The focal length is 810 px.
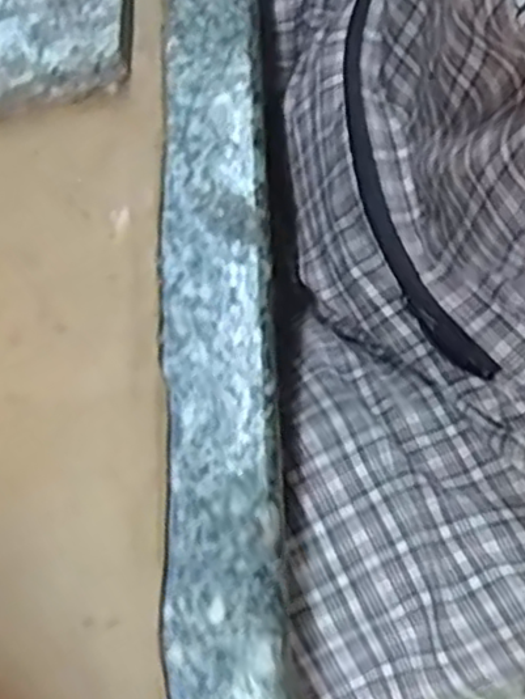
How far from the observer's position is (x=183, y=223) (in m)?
0.286

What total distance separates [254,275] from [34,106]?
100 mm

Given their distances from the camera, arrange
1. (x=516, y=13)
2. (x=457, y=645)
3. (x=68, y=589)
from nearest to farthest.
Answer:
1. (x=516, y=13)
2. (x=68, y=589)
3. (x=457, y=645)

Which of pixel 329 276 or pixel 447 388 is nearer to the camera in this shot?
pixel 447 388

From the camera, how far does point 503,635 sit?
0.329 metres

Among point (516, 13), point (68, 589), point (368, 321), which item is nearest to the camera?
point (516, 13)

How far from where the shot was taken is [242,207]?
286mm

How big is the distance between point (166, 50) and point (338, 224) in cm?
11.4

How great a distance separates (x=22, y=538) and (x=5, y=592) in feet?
0.049

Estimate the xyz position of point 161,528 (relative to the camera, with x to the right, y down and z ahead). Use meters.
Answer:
(-0.029, 0.053, 0.257)

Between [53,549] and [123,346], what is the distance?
6.4cm

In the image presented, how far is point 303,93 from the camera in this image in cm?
40.1

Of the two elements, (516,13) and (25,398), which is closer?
(516,13)

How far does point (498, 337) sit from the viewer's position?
1.069ft

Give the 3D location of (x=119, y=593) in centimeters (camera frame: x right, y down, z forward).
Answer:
(-4.0, 6.9, 24.8)

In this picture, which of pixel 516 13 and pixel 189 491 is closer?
pixel 516 13

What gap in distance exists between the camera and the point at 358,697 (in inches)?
14.06

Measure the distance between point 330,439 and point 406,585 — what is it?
2.66 inches

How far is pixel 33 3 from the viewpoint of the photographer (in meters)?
0.286

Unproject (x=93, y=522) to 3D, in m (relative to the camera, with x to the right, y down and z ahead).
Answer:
(-0.049, 0.051, 0.256)

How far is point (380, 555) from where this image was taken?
0.345 m

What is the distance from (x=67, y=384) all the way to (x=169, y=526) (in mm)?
56

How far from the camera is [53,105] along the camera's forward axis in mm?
291
